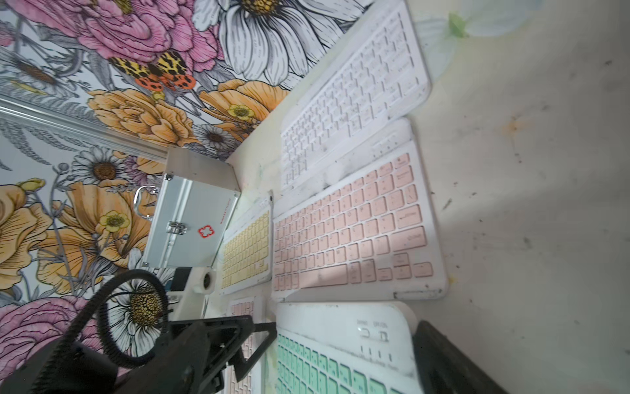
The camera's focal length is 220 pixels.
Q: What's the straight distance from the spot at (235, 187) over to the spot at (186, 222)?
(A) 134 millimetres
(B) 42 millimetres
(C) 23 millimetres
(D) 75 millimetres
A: A
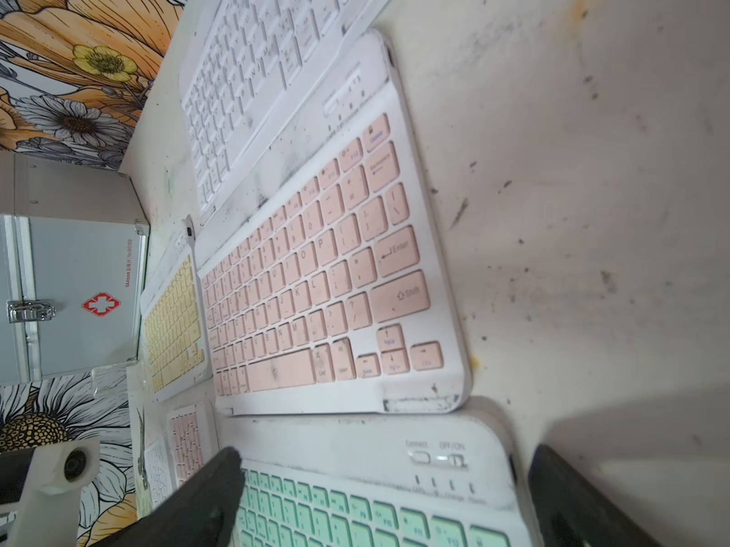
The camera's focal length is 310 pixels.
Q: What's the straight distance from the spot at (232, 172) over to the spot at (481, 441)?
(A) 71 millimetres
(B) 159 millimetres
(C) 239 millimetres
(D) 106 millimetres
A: C
